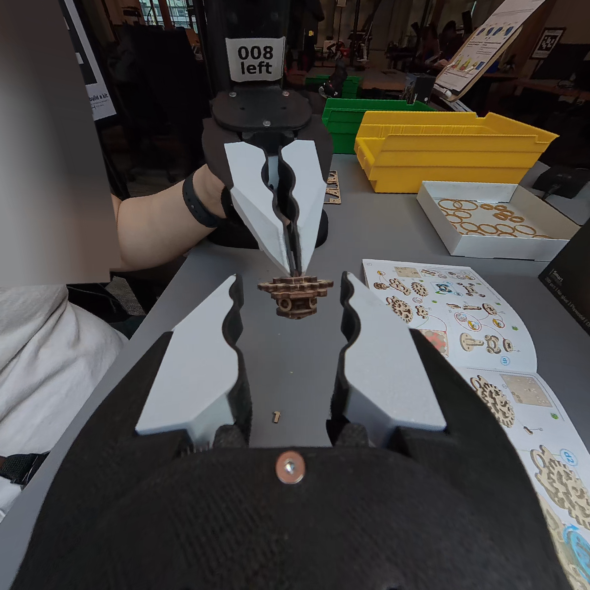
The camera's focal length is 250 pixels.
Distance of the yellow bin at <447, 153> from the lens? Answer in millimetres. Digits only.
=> 430
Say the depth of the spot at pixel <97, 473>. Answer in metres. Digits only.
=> 0.053
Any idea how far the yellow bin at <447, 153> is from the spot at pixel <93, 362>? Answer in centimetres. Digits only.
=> 60.3
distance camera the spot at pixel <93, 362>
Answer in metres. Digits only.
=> 0.273
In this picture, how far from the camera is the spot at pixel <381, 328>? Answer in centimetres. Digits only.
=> 9.2
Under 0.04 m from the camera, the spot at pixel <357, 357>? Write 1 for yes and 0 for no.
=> 0
